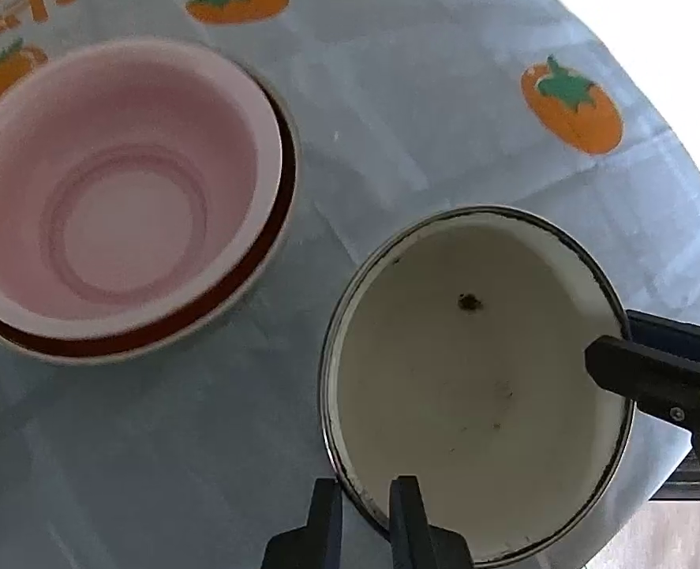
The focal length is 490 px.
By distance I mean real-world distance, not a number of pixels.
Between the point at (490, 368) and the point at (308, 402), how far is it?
roughly 7 cm
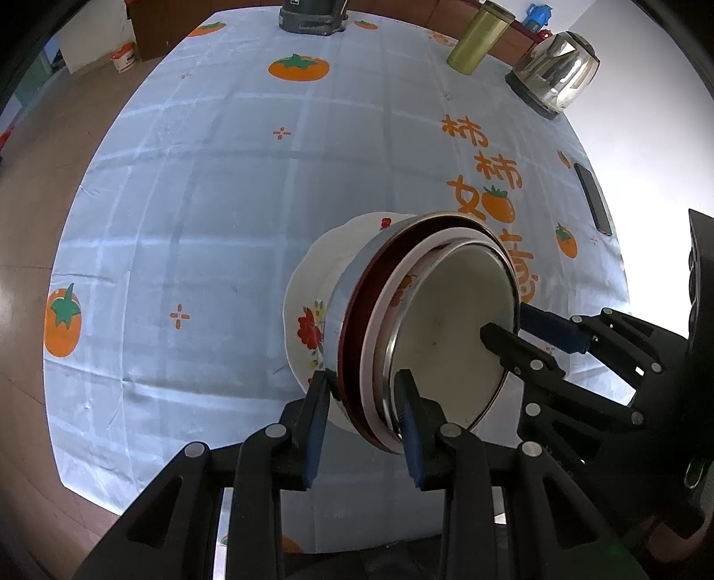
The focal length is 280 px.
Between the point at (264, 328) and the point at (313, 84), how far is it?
roughly 32 cm
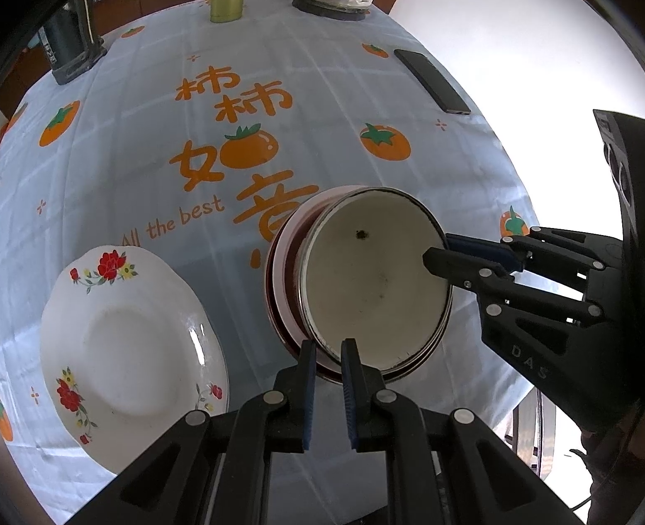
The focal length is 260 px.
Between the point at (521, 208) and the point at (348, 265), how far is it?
roughly 34 cm
